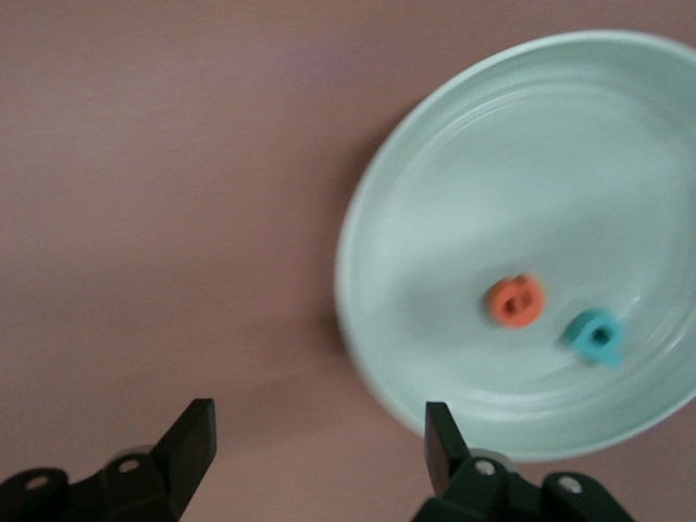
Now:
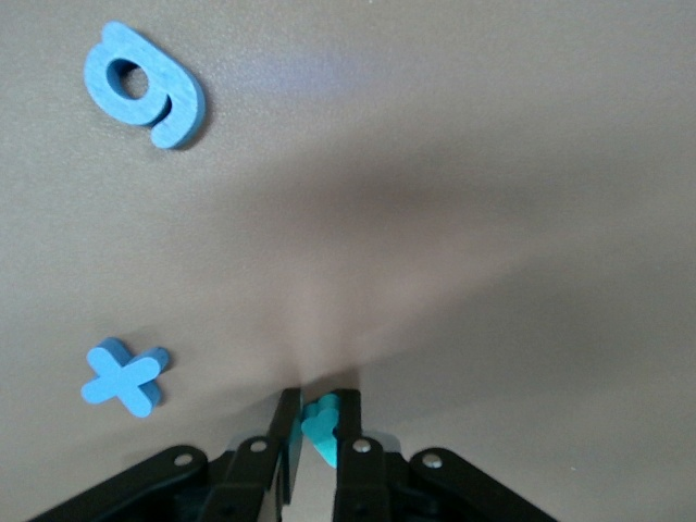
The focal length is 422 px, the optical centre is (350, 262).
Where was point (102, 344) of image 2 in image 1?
out of view
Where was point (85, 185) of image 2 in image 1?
out of view
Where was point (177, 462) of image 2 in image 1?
on the gripper
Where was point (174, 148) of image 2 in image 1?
out of view
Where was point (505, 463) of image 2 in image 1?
out of view
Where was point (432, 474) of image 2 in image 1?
on the gripper
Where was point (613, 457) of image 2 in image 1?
out of view
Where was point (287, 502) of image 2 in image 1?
on the gripper
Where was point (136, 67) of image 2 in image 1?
out of view
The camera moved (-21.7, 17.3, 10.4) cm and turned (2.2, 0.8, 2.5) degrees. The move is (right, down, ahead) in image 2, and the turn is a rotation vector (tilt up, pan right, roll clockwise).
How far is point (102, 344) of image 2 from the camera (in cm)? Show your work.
Same point in image 1: out of view, so can't triangulate
Depth by eye ≈ 14.5 cm
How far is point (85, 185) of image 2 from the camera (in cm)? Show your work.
Same point in image 1: out of view, so can't triangulate
Depth by eye ≈ 13.5 cm
